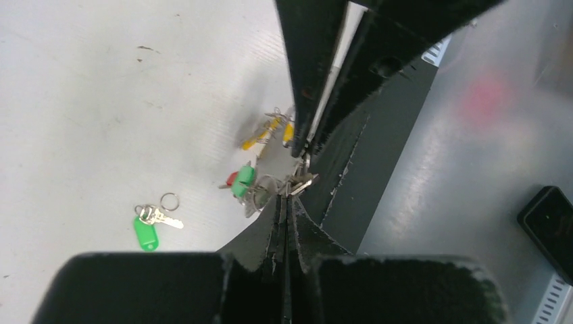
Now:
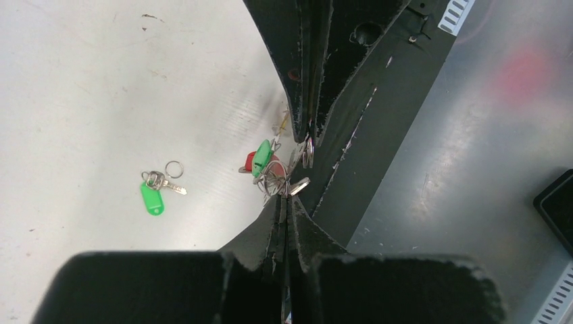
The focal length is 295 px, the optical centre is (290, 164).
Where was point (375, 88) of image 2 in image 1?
[368, 116]
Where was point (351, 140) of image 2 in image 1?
[348, 165]
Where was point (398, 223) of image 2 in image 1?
[395, 246]
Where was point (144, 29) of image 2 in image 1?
[139, 60]
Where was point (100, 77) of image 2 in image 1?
[91, 109]
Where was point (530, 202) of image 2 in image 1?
[514, 219]
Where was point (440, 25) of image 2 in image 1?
[424, 57]
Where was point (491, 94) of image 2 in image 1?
[472, 119]
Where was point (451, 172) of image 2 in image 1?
[442, 193]
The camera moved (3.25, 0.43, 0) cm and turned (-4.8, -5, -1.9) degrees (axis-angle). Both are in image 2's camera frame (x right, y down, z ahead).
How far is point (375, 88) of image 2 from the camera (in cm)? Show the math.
Same point in image 1: (368, 116)
Lens distortion: small
Without the rotation = (368, 116) rotated by (4.8, 5, 1.9) degrees = (400, 92)
Disparity in x = 400 - 375 = 25 px
Pixels from centre = 400 - 290 = 110 px
Depth = (focal length * move right - pixels from centre * move ahead) / disparity = (295 * 3.25 - 110 * 0) / 25 = (958.75 - 0) / 25 = 958.75 / 25 = 38.4 cm
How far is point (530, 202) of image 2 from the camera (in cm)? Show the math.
Same point in image 1: (514, 219)
Lens distortion: small
Without the rotation = (514, 219) rotated by (4.8, 5, 1.9) degrees = (552, 205)
Disparity in x = 552 - 530 = 22 px
Pixels from centre = 552 - 290 = 262 px
Depth = (focal length * move right - pixels from centre * move ahead) / disparity = (295 * 3.25 - 262 * 0) / 22 = (958.75 - 0) / 22 = 958.75 / 22 = 43.6 cm
